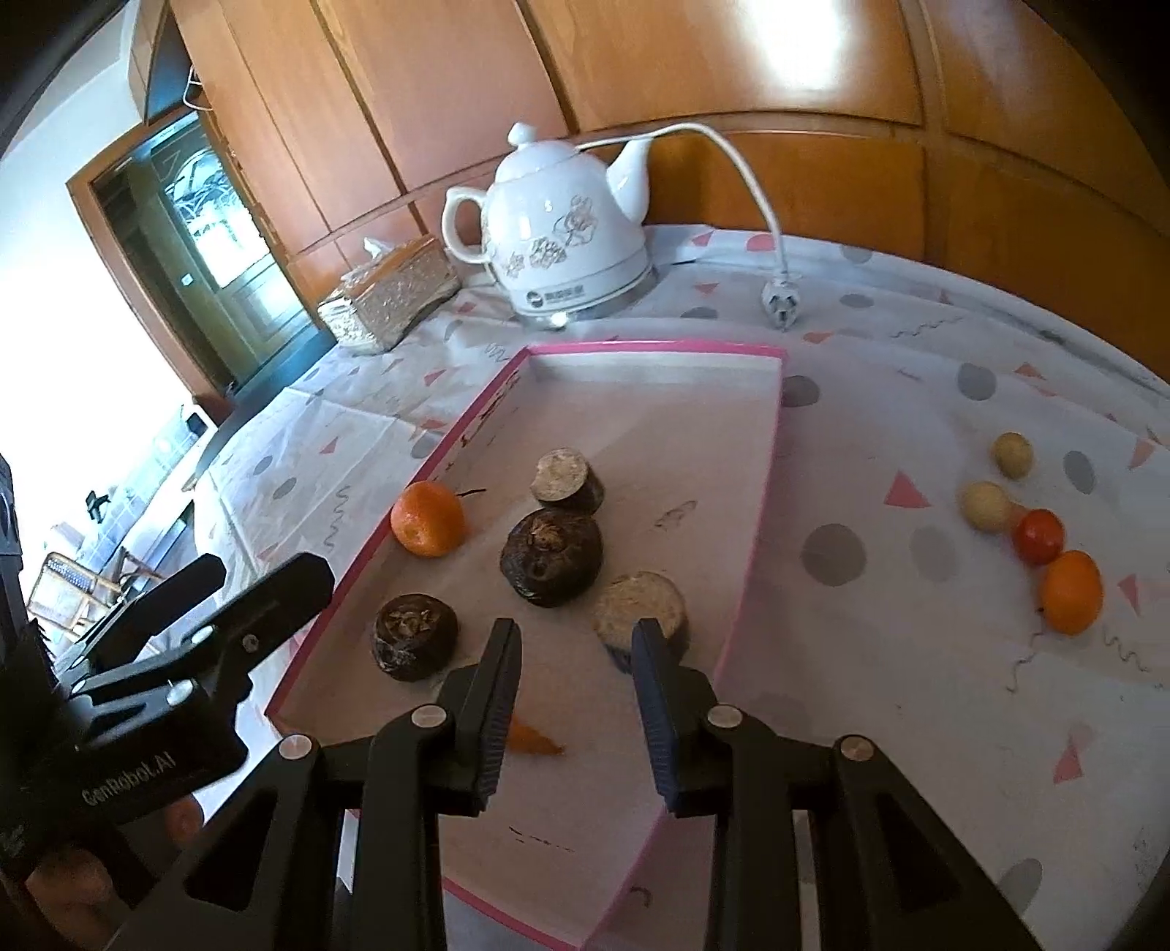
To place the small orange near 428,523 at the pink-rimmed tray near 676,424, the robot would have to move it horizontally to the right in the image.
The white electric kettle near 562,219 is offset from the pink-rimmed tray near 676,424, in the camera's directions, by 69 mm left, 190 mm up and 62 mm forward.
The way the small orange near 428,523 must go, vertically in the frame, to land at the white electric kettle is up.
